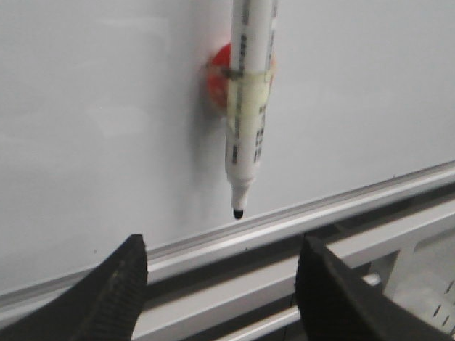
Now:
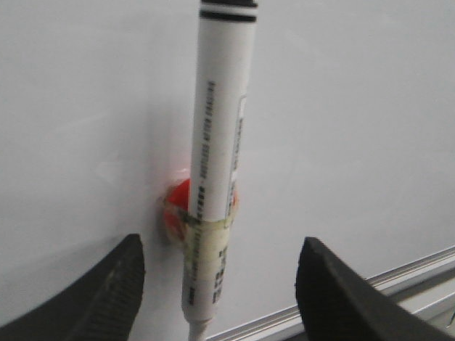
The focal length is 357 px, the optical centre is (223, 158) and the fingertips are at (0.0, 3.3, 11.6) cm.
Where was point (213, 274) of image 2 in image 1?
[254, 130]
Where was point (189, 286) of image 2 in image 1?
[232, 145]
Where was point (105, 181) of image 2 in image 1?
[153, 36]
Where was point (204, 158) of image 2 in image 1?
[245, 2]
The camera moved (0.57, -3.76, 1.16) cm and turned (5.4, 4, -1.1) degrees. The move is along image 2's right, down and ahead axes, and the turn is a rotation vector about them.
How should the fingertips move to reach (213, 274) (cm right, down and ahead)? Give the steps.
Same point in image 1: (254, 130)
Lens distortion: small
Corrected for the turn = (254, 130) rotated by (-5.4, -4, 1.1) degrees = (229, 164)
Parallax in y = 164 - 274 = -110 px
Pixels from centre = 164 - 158 = 6 px
Depth = (focal length * move down - pixels from centre * move ahead) / parallax = (357 * (-3.76) - 6 * 1.16) / (-110) = (-1342.32 - 6.96) / (-110) = -1349.28 / (-110) = 12.3 cm
Right of the camera = (x - centre x) * depth / focal length = (213 - 223) * 12.3 / 357 = -0.3 cm
Down from the camera = (y - centre y) * depth / focal length = (274 - 158) * 12.3 / 357 = 4.0 cm
From the fingertips = (right, down, depth) - fingertips = (-0.3, 4.0, 12.3) - (0.0, 3.3, 11.6) = (-0.3, 0.7, 0.7) cm
If I closed now, would that point be between the fingertips? yes
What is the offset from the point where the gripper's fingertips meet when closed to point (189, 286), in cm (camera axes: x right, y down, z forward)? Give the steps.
Same point in image 1: (232, 145)
Lens distortion: small
Corrected for the turn = (232, 145) rotated by (-5.4, -4, 1.1) degrees = (207, 179)
Parallax in y = 179 - 286 = -107 px
Pixels from centre = 179 - 158 = 21 px
Depth = (focal length * move down - pixels from centre * move ahead) / parallax = (357 * (-3.76) - 21 * 1.16) / (-107) = (-1342.32 - 24.36) / (-107) = -1366.68 / (-107) = 12.8 cm
Right of the camera = (x - centre x) * depth / focal length = (189 - 223) * 12.8 / 357 = -1.2 cm
Down from the camera = (y - centre y) * depth / focal length = (286 - 158) * 12.8 / 357 = 4.6 cm
From the fingertips = (right, down, depth) - fingertips = (-1.2, 4.6, 12.8) - (0.0, 3.3, 11.6) = (-1.2, 1.3, 1.2) cm
If I closed now, would that point be between the fingertips? maybe
